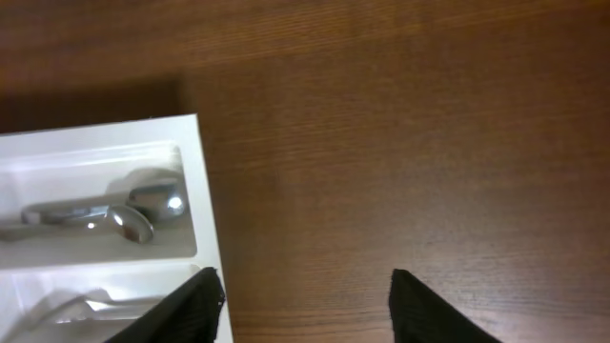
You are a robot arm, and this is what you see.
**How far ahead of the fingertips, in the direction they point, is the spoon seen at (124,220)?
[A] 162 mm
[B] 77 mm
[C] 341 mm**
[A]

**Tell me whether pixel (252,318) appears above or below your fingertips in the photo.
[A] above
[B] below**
[B]

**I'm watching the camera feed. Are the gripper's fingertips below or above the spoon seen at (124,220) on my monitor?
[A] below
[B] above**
[A]

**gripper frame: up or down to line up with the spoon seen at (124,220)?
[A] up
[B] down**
[B]

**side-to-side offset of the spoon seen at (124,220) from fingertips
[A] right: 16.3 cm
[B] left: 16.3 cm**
[B]

